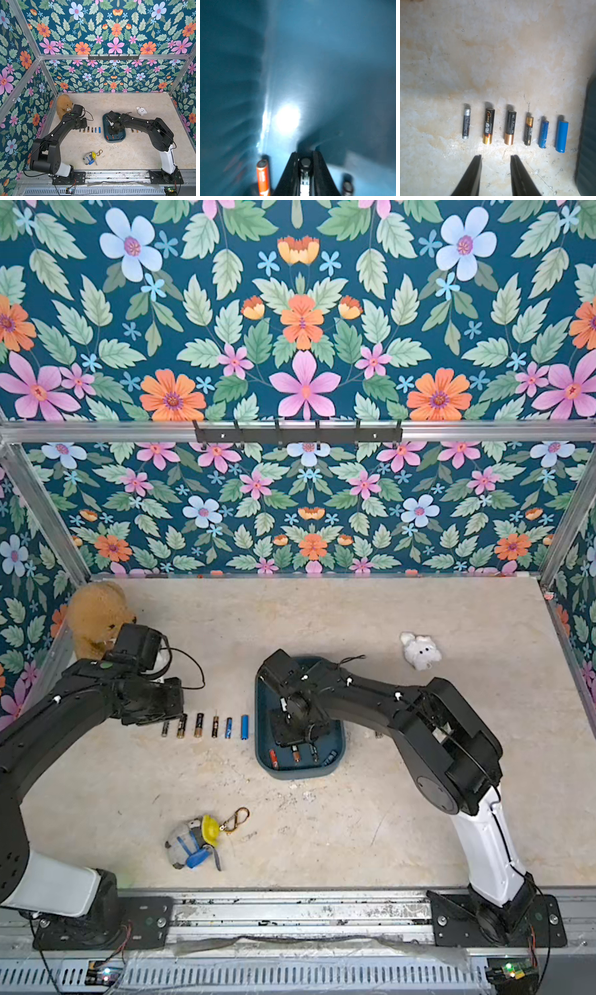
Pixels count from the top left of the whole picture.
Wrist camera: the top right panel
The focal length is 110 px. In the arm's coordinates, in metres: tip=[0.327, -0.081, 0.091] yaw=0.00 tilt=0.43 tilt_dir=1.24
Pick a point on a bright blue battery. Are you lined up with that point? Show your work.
Bright blue battery: at (561, 135)
Going straight down, the gripper lands at: (493, 131)
Gap right in the image ≈ 0.111 m
Gap up in the image ≈ -0.012 m
Image right, in the arm's axes = (cos(yaw), sin(yaw)) = (cos(0.00), sin(0.00)) = (1.000, 0.000)
Image up, in the arm's axes = (-sin(yaw), cos(yaw)) = (0.000, 1.000)
Move = gap right × image right + gap up × image up = 0.111 × (1.000, 0.000) + (-0.012) × (0.000, 1.000) = (0.111, -0.012) m
New position = tip + move = (0.327, -0.081) + (0.111, -0.012) = (0.438, -0.093) m
Length of the move = √(0.111² + (-0.012)²) = 0.112 m
Lined up (within 0.02 m)? 0.112 ≥ 0.02, so no
